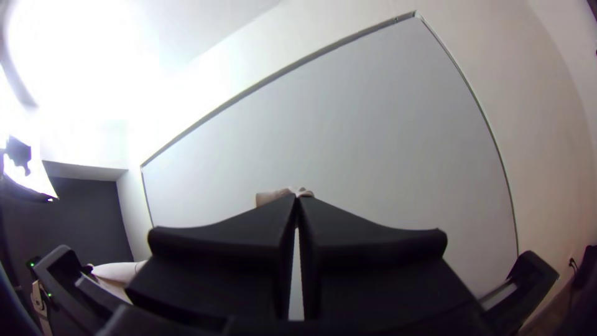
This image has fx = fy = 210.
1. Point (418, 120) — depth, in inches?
28.0
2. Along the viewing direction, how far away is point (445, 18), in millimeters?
716
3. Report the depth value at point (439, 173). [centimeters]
65.6
